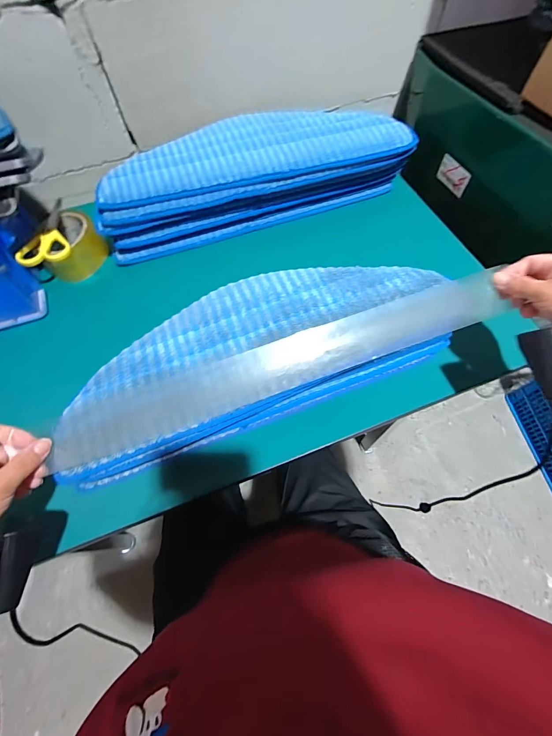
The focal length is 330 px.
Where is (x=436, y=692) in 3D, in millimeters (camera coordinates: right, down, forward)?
(82, 165, 166)

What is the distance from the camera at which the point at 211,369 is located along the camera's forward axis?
369 millimetres

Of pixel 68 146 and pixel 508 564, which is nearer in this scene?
pixel 68 146

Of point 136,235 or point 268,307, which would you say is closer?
point 268,307

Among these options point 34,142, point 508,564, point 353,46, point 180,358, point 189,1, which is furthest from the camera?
point 508,564

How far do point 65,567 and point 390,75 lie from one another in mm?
1459

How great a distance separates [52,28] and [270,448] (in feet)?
2.08

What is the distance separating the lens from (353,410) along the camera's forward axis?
473 millimetres

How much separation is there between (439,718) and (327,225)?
2.414 feet

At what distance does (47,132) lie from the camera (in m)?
0.53

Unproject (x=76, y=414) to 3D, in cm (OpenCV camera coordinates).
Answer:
(-20.8, 4.8, 34.3)

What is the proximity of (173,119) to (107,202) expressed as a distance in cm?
22.8

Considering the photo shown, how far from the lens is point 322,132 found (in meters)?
0.54

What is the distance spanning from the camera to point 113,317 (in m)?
0.61

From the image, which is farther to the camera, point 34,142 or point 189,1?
point 34,142

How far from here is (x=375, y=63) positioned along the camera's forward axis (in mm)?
633

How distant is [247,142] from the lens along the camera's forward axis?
0.53 m

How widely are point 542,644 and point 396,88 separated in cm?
87.3

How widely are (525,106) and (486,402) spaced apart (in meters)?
0.94

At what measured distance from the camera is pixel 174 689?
19.2cm

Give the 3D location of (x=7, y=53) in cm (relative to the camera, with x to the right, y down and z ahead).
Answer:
(-36.1, -42.4, 44.2)

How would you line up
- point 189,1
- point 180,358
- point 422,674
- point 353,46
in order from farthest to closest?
point 353,46, point 189,1, point 180,358, point 422,674

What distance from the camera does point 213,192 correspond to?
0.51 meters
